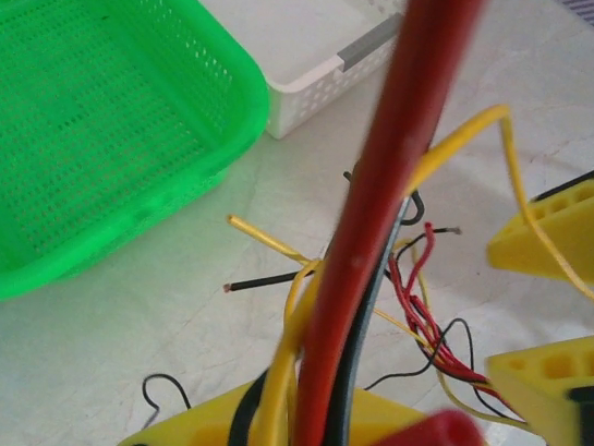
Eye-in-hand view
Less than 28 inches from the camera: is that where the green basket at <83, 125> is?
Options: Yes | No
Yes
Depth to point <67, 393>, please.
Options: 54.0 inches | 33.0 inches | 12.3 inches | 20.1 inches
12.3 inches
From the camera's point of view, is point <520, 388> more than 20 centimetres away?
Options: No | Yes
No
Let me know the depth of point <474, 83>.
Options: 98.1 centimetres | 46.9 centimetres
46.9 centimetres
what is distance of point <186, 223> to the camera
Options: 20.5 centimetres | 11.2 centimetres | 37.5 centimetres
37.5 centimetres
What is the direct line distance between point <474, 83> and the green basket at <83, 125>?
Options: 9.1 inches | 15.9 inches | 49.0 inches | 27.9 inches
15.9 inches
